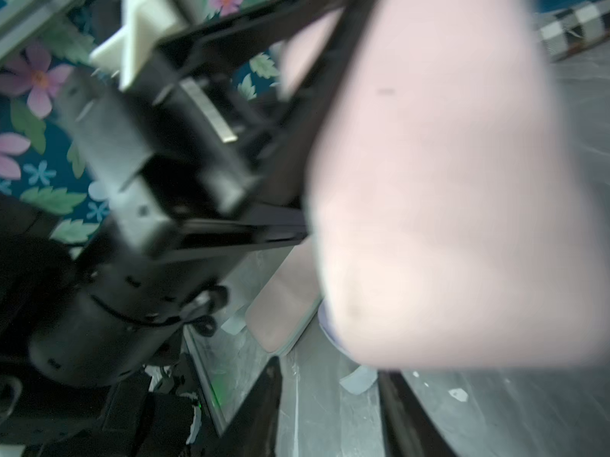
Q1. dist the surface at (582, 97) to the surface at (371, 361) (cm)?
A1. The surface at (371, 361) lies at a distance from the surface at (582, 97) of about 39.2 cm.

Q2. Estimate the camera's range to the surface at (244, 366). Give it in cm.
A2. Measured from the camera, the surface at (244, 366) is 34.3 cm away.

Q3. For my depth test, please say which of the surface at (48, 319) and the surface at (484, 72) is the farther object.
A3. For the surface at (48, 319) versus the surface at (484, 72), the deeper object is the surface at (48, 319).

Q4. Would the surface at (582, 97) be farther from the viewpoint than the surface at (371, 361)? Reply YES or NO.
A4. YES.

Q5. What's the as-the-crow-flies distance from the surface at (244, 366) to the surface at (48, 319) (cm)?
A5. The 3D distance between the surface at (244, 366) and the surface at (48, 319) comes to 27.1 cm.

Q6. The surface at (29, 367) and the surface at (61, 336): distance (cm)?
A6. Between the surface at (29, 367) and the surface at (61, 336), the distance is 2.5 cm.

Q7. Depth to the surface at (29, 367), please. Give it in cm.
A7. The range from the camera to the surface at (29, 367) is 11.4 cm.

